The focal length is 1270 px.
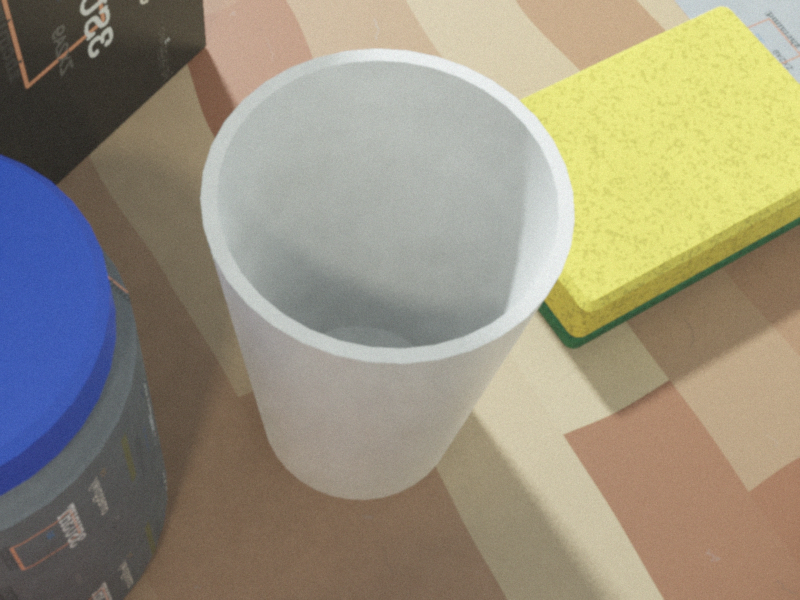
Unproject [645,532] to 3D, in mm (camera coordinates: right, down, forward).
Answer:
(63, 60, 326)

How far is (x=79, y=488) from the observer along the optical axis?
9.22 inches

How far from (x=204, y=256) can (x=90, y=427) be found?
0.415 ft

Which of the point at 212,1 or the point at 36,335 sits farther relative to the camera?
the point at 212,1

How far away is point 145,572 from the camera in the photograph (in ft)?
1.016

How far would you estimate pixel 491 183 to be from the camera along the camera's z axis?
27.7cm

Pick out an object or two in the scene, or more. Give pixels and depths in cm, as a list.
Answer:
- cup [380,255]: 31.7 cm

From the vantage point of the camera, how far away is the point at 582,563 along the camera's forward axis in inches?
12.61

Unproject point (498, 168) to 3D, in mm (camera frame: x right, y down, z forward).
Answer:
(21, -28, 273)

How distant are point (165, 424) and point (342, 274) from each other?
6.0 cm

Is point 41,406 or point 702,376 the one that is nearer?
point 41,406

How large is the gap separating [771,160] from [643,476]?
0.097m

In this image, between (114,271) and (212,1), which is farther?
(212,1)

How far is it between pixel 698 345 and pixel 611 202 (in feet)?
0.156

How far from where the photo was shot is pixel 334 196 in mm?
296

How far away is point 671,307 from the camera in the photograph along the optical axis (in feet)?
1.177

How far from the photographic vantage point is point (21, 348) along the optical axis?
0.220 metres

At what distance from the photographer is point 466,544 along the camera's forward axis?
32.0cm
